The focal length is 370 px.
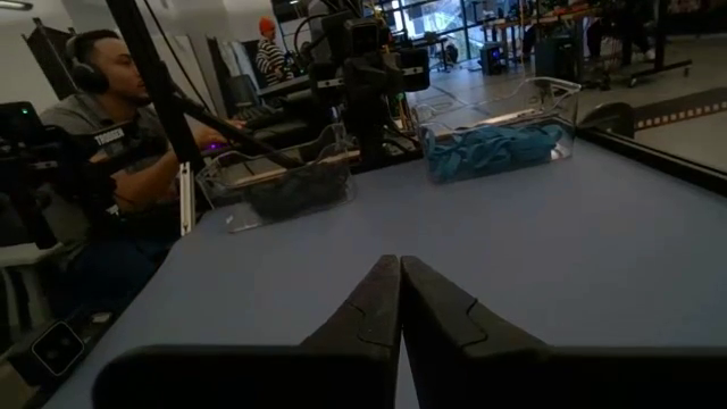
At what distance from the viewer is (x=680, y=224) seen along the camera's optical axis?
36.4cm

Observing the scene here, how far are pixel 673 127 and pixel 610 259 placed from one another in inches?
129.46

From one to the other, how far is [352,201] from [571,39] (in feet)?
14.232

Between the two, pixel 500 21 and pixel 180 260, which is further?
pixel 500 21

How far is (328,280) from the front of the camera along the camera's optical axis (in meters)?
0.426

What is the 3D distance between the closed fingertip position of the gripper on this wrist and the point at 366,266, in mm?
328

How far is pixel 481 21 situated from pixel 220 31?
3106 millimetres

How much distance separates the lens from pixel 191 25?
4.355m

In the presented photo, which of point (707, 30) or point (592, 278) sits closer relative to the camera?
point (592, 278)

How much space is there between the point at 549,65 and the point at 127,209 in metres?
4.393

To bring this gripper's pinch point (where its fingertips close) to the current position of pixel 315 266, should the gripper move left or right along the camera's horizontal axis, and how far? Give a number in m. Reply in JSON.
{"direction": "left", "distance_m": 0.076}

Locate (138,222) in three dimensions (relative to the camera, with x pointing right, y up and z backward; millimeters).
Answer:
(-496, -32, -795)

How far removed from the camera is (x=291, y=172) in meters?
0.618

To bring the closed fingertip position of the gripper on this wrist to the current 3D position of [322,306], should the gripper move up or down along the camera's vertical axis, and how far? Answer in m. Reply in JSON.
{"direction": "down", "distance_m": 0.084}

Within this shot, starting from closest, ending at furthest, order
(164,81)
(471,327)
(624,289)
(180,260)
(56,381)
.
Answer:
1. (471,327)
2. (624,289)
3. (56,381)
4. (180,260)
5. (164,81)

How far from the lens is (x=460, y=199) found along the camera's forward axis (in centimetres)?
53.1

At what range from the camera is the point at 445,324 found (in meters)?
0.065

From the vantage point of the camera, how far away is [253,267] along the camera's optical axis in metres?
0.499

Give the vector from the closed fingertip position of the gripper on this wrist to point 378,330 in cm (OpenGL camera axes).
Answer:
(-0.9, -0.2, 4.7)

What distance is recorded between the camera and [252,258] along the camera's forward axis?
52.3 cm

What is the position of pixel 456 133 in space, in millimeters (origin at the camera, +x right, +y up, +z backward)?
(148, 123, -619)

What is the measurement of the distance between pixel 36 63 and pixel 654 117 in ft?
16.608

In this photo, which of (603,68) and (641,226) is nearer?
(641,226)

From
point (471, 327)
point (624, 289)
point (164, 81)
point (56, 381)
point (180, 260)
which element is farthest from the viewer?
point (164, 81)

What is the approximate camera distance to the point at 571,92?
0.580 meters

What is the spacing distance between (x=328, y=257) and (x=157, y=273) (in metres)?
0.279

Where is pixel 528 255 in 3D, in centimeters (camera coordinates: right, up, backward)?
(16.6, -4.9, -37.9)
